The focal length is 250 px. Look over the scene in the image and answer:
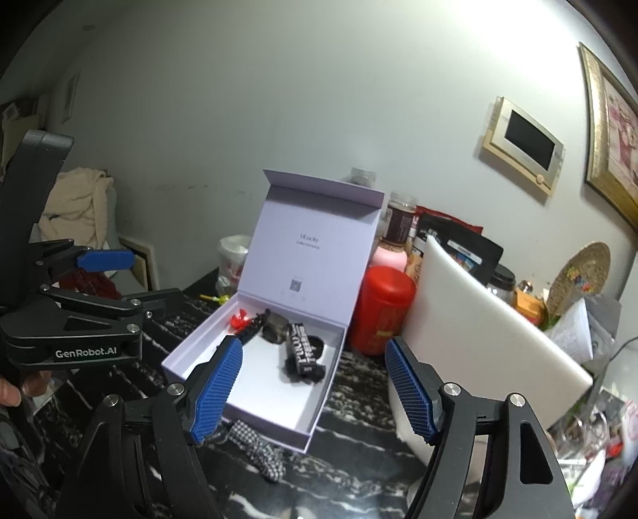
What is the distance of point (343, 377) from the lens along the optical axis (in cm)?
39.7

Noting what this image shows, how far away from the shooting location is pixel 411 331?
36.1 centimetres

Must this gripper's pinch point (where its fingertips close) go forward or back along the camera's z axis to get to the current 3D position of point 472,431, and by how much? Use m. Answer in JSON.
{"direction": "back", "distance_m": 0.076}

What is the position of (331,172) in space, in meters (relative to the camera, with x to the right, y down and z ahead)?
(0.041, -0.243, 0.563)

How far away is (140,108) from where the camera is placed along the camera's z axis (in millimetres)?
634

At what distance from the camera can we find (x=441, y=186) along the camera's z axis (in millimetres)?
493

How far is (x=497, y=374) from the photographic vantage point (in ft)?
0.595

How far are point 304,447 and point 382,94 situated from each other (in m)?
0.691

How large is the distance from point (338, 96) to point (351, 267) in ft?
1.370

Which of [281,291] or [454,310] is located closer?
[454,310]

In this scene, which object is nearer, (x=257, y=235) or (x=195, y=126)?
(x=257, y=235)

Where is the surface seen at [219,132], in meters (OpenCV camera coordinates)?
(-0.280, -0.412, 0.601)

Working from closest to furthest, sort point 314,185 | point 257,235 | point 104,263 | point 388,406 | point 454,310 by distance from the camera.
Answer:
point 104,263
point 454,310
point 388,406
point 314,185
point 257,235

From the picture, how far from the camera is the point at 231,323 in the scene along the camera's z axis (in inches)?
16.60

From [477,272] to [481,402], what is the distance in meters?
0.330

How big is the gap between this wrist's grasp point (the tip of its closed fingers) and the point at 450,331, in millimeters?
209

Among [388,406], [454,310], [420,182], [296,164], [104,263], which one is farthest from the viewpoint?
[296,164]

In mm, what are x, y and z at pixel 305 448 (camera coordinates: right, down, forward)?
(-12, 231, 264)

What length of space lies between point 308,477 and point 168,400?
27.3 centimetres

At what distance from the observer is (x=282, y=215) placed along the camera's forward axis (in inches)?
18.28

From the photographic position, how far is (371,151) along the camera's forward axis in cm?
51.6

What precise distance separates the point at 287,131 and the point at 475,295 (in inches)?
22.13

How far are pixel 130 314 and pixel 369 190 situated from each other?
37.9 centimetres

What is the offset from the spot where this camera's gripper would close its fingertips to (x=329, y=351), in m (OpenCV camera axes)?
(0.027, 0.111, 0.315)

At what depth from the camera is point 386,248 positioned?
0.487m

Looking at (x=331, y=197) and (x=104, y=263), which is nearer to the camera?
(x=104, y=263)

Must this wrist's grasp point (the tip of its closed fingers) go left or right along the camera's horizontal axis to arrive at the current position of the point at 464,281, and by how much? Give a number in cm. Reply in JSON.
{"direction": "right", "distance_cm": 17.0}
